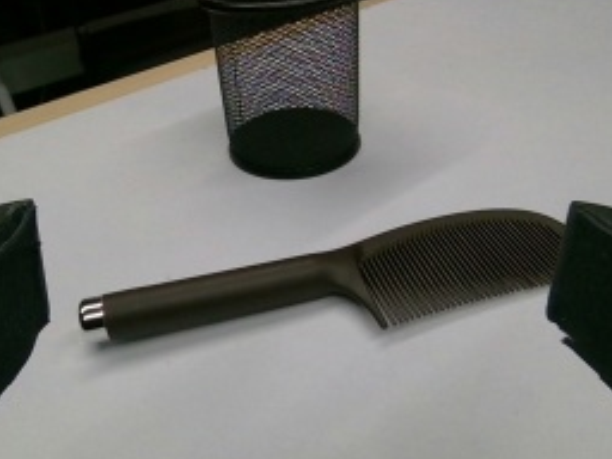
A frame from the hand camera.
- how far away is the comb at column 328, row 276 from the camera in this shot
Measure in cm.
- Approximately 22.0 centimetres.
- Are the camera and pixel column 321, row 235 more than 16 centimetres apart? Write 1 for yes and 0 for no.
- 1
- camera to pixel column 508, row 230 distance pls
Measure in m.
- Approximately 0.245 metres.
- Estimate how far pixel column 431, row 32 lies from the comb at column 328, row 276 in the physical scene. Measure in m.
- Approximately 0.354 metres.
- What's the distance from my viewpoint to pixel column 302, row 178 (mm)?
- Approximately 302 millimetres.
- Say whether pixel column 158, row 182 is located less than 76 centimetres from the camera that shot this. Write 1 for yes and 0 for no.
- 1
